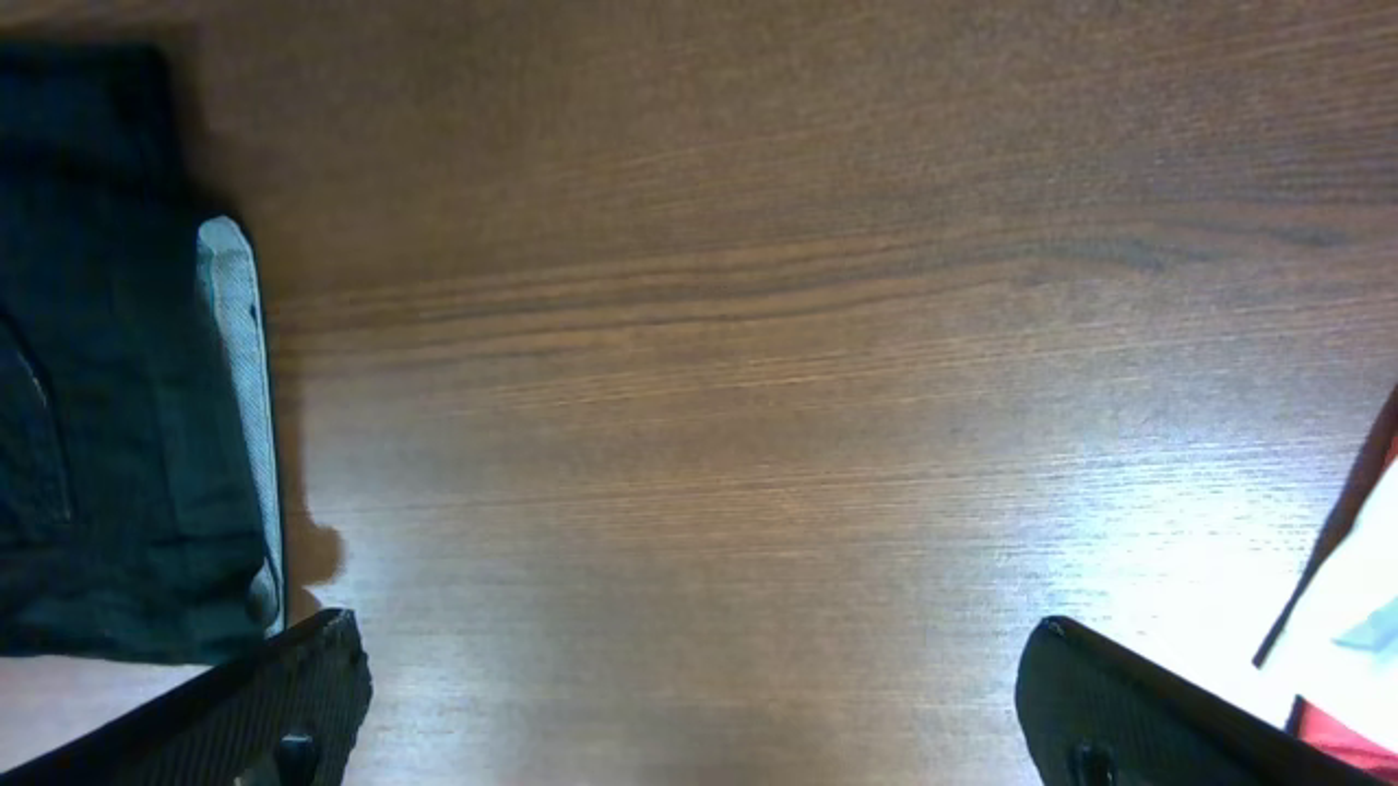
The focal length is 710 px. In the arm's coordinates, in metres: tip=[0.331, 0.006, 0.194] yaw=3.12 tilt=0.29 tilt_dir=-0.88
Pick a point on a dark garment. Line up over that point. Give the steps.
Dark garment: pixel (134, 546)
Where the gripper would land: (792, 374)
Error right in the image ≈ -0.322 m
Error up in the image ≈ -0.098 m
Image right, in the arm's axes = (cos(yaw), sin(yaw)) = (cos(3.12), sin(3.12)) = (-1.000, 0.022)
Image up, in the arm's axes = (-sin(yaw), cos(yaw)) = (-0.022, -1.000)
Move = error right × image right + error up × image up = -0.322 × (-1.000, 0.022) + (-0.098) × (-0.022, -1.000) = (0.324, 0.091) m
Goal = tip + move = (0.331, 0.006) + (0.324, 0.091) = (0.655, 0.097) m
Distance to move = √(0.324² + 0.091²) = 0.337 m
Lined up before the move (within 0.02 m)? 0.337 ≥ 0.02, so no
